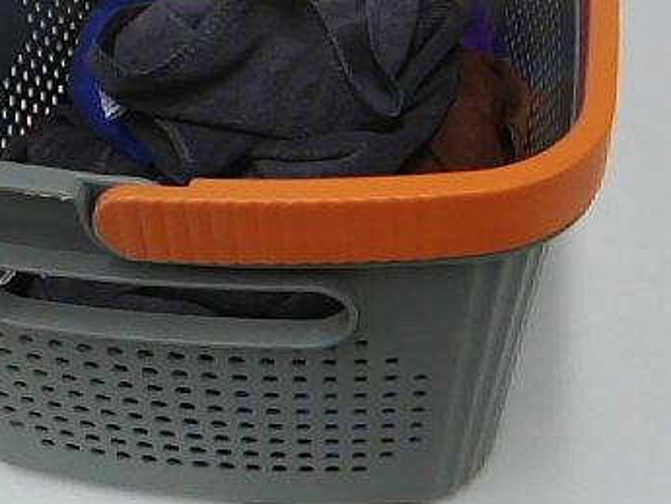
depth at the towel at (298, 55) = 41 cm
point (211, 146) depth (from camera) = 42 cm
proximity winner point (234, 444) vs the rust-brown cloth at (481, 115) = point (234, 444)
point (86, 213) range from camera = 26 cm
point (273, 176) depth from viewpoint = 41 cm
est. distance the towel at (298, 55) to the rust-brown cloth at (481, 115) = 10 cm
